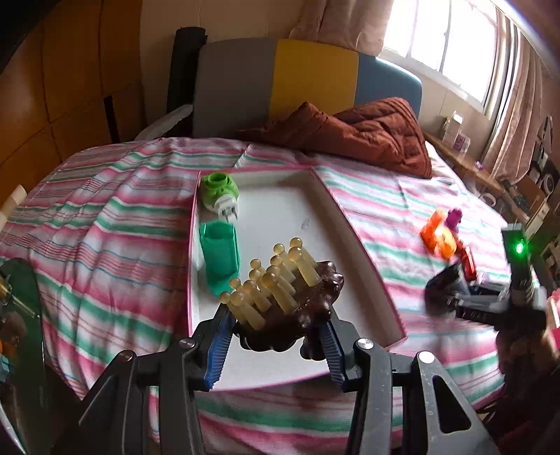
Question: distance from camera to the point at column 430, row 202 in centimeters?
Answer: ~40.0cm

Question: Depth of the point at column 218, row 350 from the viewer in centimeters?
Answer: ~7.7cm

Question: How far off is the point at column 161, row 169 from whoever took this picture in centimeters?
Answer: ~36.7cm

